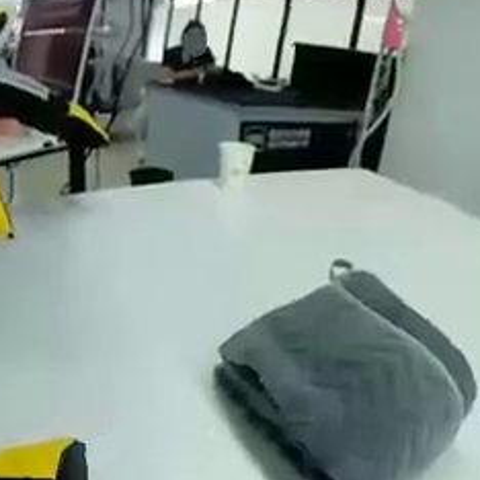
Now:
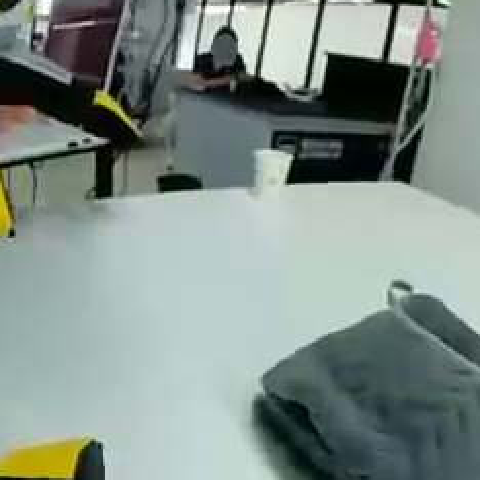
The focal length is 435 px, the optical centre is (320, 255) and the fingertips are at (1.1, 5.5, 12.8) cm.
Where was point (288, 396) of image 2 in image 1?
[241, 362]
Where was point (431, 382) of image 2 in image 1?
[362, 344]
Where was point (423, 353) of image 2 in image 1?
[356, 320]
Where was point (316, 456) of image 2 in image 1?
[267, 413]
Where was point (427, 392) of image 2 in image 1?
[358, 353]
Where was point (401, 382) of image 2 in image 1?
[335, 345]
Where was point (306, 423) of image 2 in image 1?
[258, 385]
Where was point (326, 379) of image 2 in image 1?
[272, 345]
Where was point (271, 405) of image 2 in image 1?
[230, 372]
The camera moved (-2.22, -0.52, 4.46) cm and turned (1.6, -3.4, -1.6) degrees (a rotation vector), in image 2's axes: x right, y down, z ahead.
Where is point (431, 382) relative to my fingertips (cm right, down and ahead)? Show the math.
In image 1: (362, 344)
Lens distortion: too large to triangulate
Depth by eye: about 24.8 cm
Right of the camera: about 6.7 cm
Down from the camera: about 7.7 cm
From the fingertips = (right, down, depth) - fingertips = (6.7, 7.7, 24.8) - (1.1, 5.5, 12.8) = (5.6, 2.2, 12.0) cm
Is that point where the fingertips would close? no
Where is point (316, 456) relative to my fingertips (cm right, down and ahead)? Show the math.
In image 1: (267, 413)
Lens distortion: too large to triangulate
Depth by eye: about 26.0 cm
Right of the camera: about -0.2 cm
Down from the camera: about 13.0 cm
From the fingertips = (right, down, depth) - fingertips = (-0.2, 13.0, 26.0) - (1.1, 5.5, 12.8) = (-1.3, 7.5, 13.2) cm
Is that point where the fingertips would close? no
